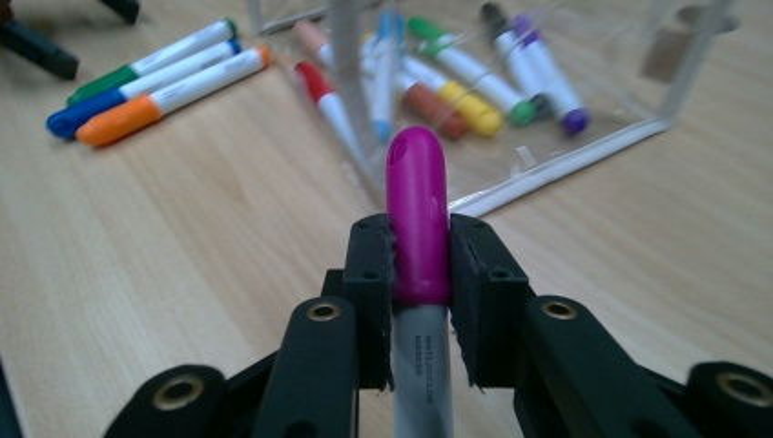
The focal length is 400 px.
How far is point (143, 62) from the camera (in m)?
0.277
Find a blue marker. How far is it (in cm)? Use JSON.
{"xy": [66, 121], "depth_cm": 24.1}
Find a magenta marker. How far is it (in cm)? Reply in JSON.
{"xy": [416, 208], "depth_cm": 9.9}
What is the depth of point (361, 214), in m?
0.213
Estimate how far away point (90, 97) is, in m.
0.253
